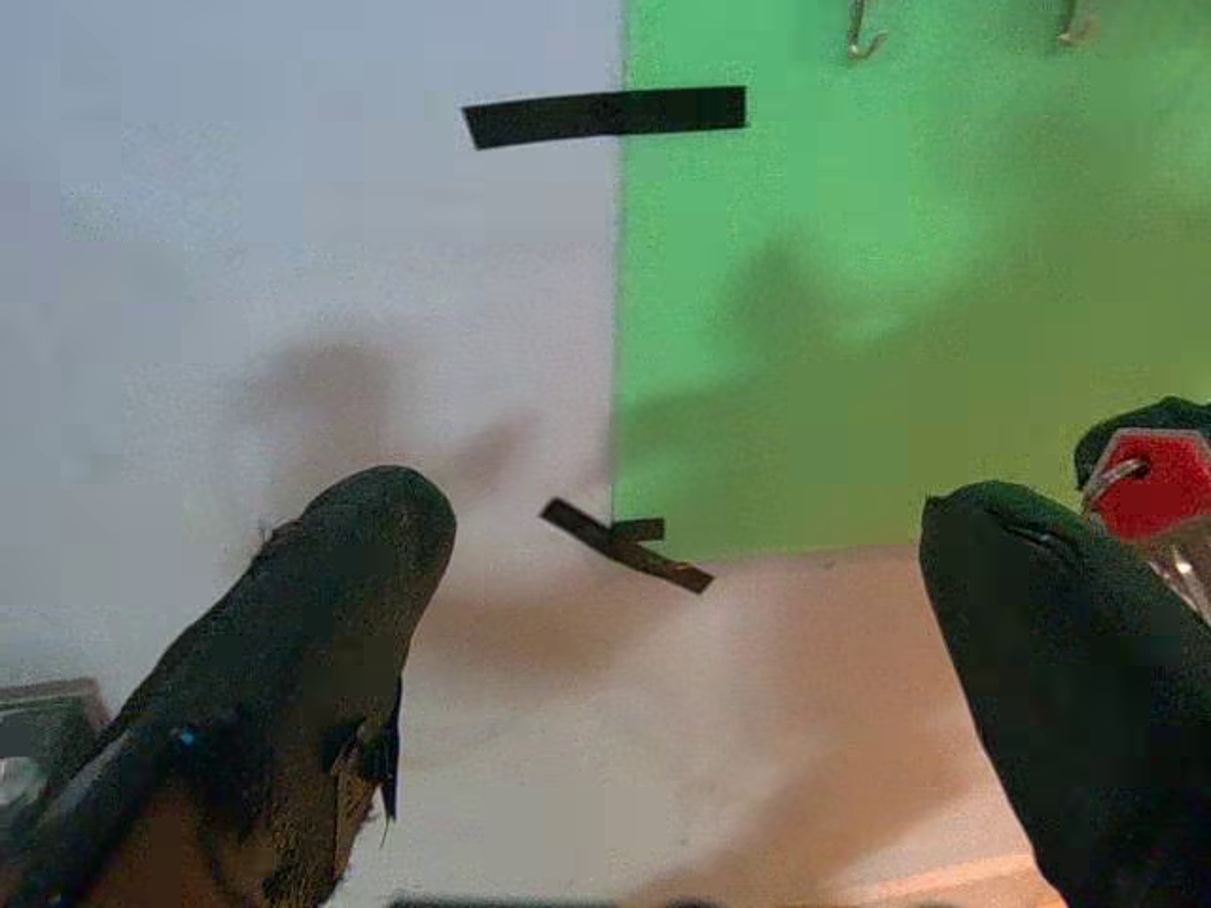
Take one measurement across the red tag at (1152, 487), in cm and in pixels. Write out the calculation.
Actual size: about 1.9 cm
Opposite edges: (1152, 430), (1152, 536)
Size in the image = 536 - 430 = 106 px
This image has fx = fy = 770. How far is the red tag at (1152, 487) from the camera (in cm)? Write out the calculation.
Distance from the camera = focal length * actual size / size in the image = 770 * 1.9 / 106 = 13.8 cm
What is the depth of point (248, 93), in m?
0.292
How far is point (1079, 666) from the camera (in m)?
0.069
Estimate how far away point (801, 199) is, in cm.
35.8
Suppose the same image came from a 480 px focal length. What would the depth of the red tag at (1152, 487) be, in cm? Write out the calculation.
Distance from the camera = focal length * actual size / size in the image = 480 * 1.9 / 106 = 8.6 cm
